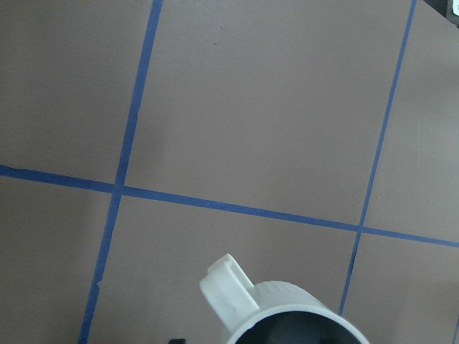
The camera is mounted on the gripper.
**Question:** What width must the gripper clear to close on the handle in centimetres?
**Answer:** 3.0 centimeters.

